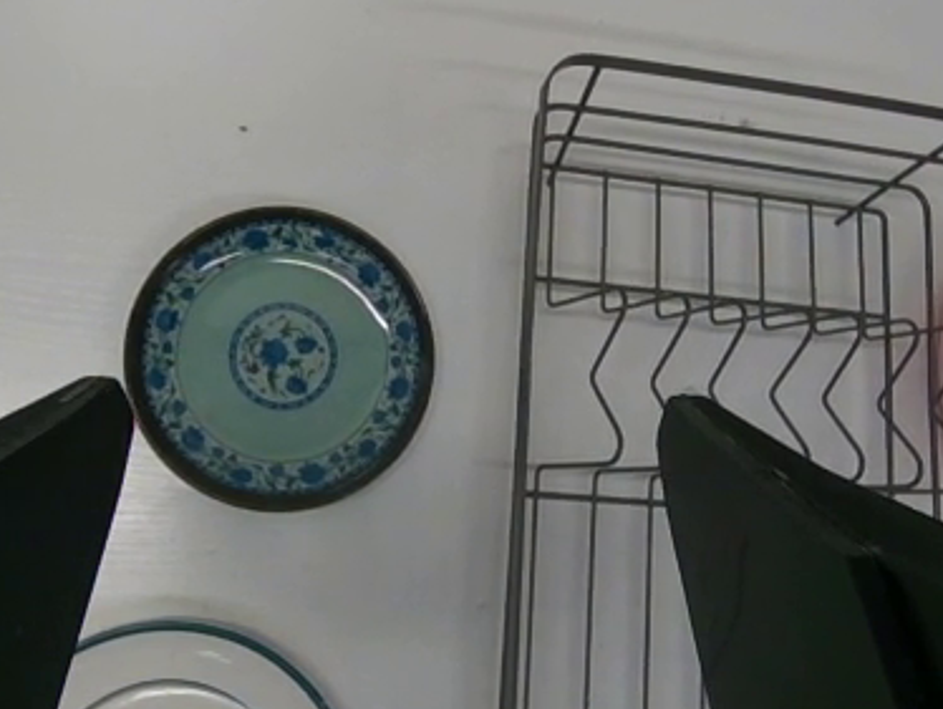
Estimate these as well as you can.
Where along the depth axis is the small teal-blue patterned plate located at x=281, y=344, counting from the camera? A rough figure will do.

499 millimeters

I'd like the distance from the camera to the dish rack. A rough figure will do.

560 millimeters

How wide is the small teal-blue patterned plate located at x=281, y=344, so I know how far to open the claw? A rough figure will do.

149 millimeters

